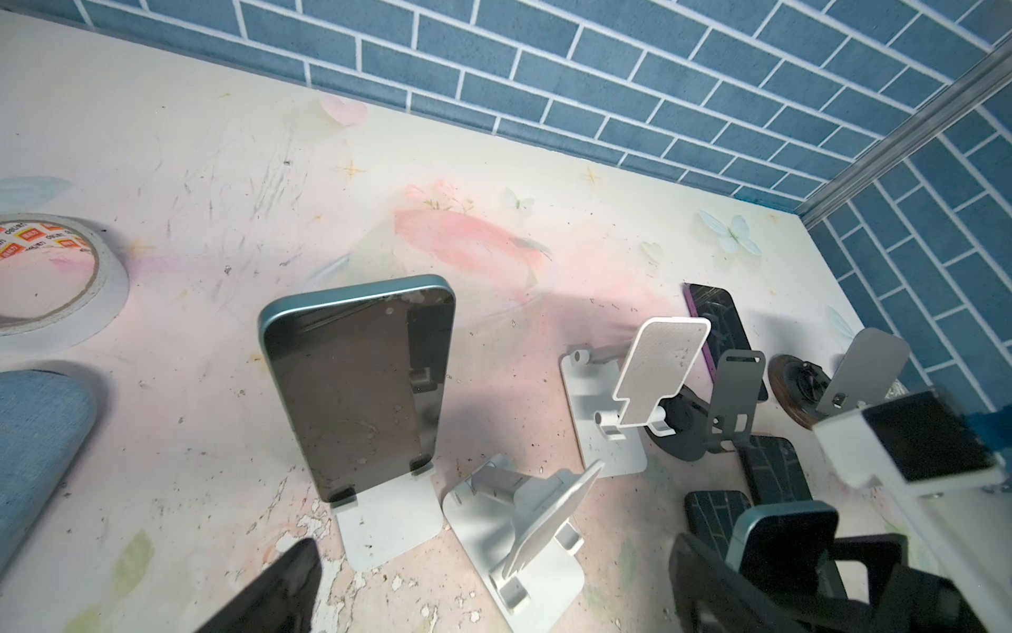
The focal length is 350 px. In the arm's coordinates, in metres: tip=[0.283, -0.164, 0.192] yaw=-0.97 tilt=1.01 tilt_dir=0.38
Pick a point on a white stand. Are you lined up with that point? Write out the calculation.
White stand: pixel (391, 517)
Where the gripper would land if it went straight down: (403, 557)
Gap right in the picture: about -0.012 m
Gap up in the picture: about 0.023 m
Picture right, in the arm's axes = (cos(yaw), sin(yaw)) = (cos(-0.97), sin(-0.97)) = (0.565, -0.825)
Picture up, in the arm's axes = (-sin(yaw), cos(yaw)) = (0.825, 0.565)
Move = gap right * picture right + gap up * picture up = -0.012 * (0.565, -0.825) + 0.023 * (0.825, 0.565) = (0.012, 0.023) m
Goal = tip + move = (0.283, -0.164) + (0.012, 0.023) = (0.295, -0.141) m
Distance to move = sqrt(0.012^2 + 0.023^2) = 0.026 m
Lined up (within 0.02 m)? 0.026 >= 0.02, so no
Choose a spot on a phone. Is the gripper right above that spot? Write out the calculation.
Phone: pixel (356, 344)
Where the gripper would land if it went straight down: (403, 557)
Gap right in the picture: about -0.044 m
Gap up in the picture: about 0.067 m
Picture right, in the arm's axes = (cos(yaw), sin(yaw)) = (cos(-0.97), sin(-0.97)) = (0.565, -0.825)
Picture up, in the arm's axes = (-sin(yaw), cos(yaw)) = (0.825, 0.565)
Move = gap right * picture right + gap up * picture up = -0.044 * (0.565, -0.825) + 0.067 * (0.825, 0.565) = (0.030, 0.074) m
Goal = tip + move = (0.283, -0.164) + (0.030, 0.074) = (0.313, -0.090) m
Distance to move = sqrt(0.030^2 + 0.074^2) = 0.080 m
Lined up (within 0.02 m)? 0.080 >= 0.02, so no
